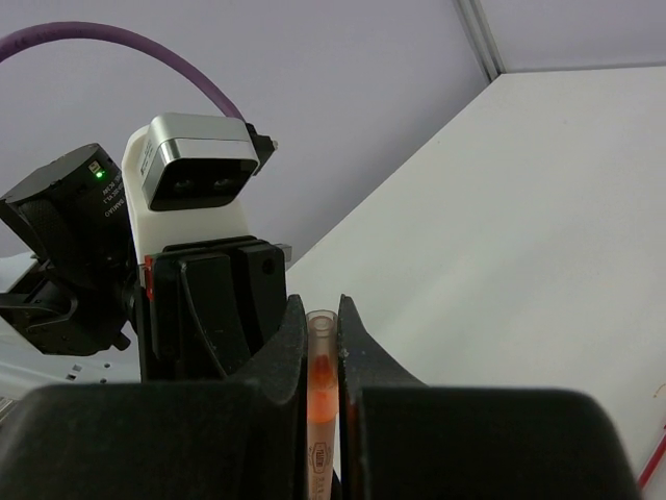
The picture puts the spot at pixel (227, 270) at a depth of 179 mm.
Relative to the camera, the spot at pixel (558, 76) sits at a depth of 657 mm.
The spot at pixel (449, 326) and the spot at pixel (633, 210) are 219 mm apart.
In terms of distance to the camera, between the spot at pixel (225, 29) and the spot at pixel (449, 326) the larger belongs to the spot at pixel (225, 29).
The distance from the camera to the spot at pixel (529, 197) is 506 mm.
